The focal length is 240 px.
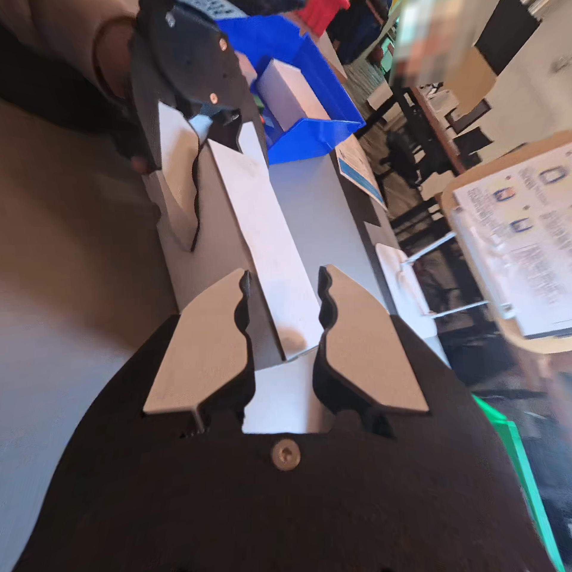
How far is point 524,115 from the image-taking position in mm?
3372

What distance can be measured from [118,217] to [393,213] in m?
3.440

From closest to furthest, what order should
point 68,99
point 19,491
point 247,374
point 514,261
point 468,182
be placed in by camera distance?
1. point 247,374
2. point 19,491
3. point 68,99
4. point 514,261
5. point 468,182

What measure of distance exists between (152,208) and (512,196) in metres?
0.565

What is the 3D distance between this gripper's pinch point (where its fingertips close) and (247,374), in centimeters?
8.1

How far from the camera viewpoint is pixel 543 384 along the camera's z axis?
1.268m

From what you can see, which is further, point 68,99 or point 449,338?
point 449,338

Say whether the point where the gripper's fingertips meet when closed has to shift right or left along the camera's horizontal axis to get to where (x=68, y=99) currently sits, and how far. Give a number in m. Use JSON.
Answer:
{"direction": "left", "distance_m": 0.186}

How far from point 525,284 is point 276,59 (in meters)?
0.611

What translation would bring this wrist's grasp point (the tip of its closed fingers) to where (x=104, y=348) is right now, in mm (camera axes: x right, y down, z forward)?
(-129, 53, 27)

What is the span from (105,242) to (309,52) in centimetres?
55.9

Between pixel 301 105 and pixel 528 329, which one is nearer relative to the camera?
pixel 528 329

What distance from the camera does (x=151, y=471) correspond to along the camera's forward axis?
47 mm

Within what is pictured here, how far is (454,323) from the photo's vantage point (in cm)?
282.2

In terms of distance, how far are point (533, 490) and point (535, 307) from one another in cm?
25.8

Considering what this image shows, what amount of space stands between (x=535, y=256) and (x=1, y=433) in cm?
63.2

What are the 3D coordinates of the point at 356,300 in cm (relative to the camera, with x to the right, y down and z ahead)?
(3.0, 0.6, 10.1)

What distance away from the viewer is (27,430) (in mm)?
136

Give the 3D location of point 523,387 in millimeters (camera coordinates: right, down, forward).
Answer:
(1585, 678, 1599)

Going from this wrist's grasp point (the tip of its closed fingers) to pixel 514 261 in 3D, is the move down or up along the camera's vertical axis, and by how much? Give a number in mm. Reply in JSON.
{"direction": "up", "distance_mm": 33}

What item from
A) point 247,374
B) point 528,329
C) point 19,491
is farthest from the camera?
point 528,329

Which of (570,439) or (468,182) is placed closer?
(468,182)

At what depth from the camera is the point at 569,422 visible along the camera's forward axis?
1.163 meters

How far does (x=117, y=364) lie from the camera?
0.173 meters

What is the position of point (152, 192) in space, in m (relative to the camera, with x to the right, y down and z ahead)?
(-0.103, -0.072, 0.184)

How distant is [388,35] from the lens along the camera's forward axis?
4.166 meters

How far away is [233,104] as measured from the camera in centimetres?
18.5
